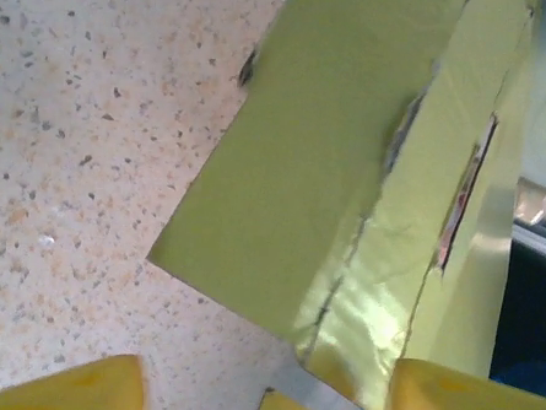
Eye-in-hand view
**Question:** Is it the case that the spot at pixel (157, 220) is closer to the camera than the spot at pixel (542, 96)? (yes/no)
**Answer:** yes

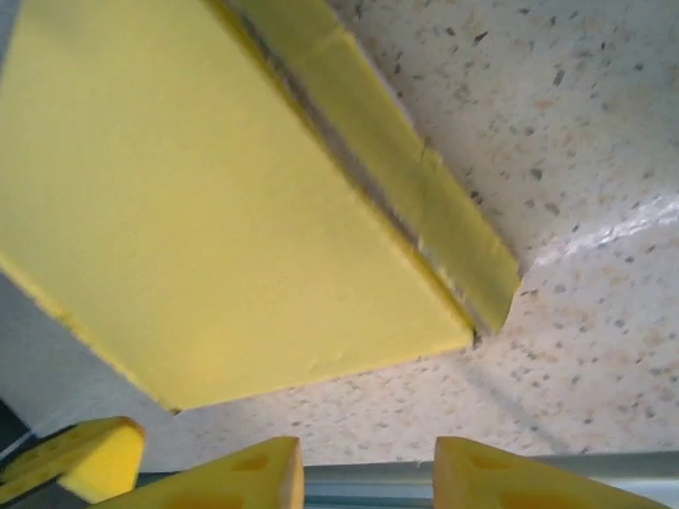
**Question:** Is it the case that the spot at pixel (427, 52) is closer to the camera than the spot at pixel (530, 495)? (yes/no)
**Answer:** no

